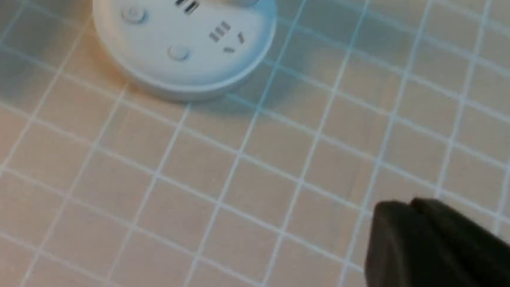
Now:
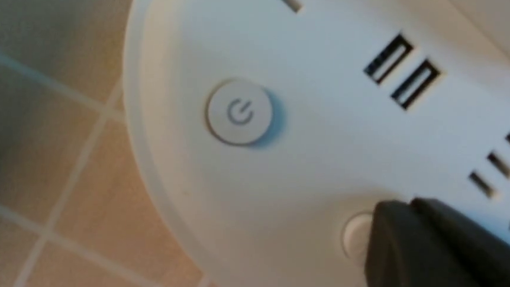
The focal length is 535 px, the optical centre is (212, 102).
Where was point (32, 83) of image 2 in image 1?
[54, 18]
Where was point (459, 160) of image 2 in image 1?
[205, 30]
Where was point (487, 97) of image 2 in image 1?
[213, 11]
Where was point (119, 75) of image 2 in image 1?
[88, 17]
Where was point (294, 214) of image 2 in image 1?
[152, 45]
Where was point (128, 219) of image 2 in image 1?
[91, 69]
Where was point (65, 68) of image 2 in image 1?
[67, 14]
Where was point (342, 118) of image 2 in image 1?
[167, 16]
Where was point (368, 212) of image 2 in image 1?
[176, 45]
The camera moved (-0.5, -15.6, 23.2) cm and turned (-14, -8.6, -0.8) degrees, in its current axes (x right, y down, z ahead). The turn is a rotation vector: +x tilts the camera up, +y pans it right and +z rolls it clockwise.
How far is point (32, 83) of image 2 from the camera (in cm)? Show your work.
Match in image 1: (54, 18)
Lens distortion: small
With the camera's turn undone = (54, 18) rotated by (14, 8.6, 0.8) degrees = (133, -121)
Shift in y = -121 - 83 = -204 px
Pixels from centre = -121 - 102 = -223 px
Depth = (focal length * move down - pixels from centre * move ahead) / shift = (535 * (-15.6) - (-223) * 23.2) / (-204) = (-8346 - (-5173.6)) / (-204) = -3172.4 / (-204) = 15.6 cm
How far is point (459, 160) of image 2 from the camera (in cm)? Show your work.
Match in image 1: (205, 30)
Lens distortion: small
With the camera's turn undone = (205, 30) rotated by (14, 8.6, 0.8) degrees = (290, -112)
Shift in y = -112 - 160 = -272 px
Pixels from centre = -112 - 102 = -214 px
Depth = (focal length * move down - pixels from centre * move ahead) / shift = (535 * (-15.6) - (-214) * 23.2) / (-272) = (-8346 - (-4964.8)) / (-272) = -3381.2 / (-272) = 12.4 cm
